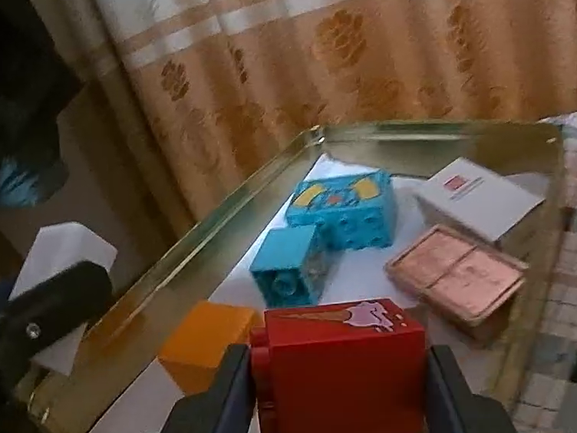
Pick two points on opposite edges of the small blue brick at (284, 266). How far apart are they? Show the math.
True size ≈ 4.6 cm
Opposite edges: (250, 269), (328, 263)
Apparent size = √((328 - 250)² + (269 - 263)²) = 78 px
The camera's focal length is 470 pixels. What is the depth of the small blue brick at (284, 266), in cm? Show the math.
Distance = focal length × true size / apparent size = 470 × 4.6 / 78 = 27.7 cm
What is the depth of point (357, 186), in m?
0.29
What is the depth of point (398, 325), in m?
0.12
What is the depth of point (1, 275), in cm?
71.4
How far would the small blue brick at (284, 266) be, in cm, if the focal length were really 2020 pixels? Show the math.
Distance = focal length × true size / apparent size = 2020 × 4.6 / 78 = 119.1 cm
